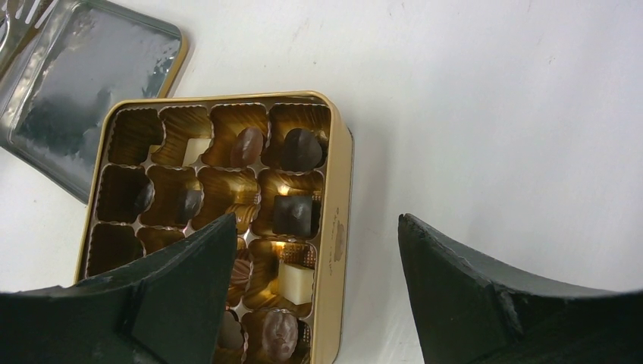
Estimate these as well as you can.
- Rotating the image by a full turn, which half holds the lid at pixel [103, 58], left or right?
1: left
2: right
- 1
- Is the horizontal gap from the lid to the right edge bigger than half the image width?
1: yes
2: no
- 1
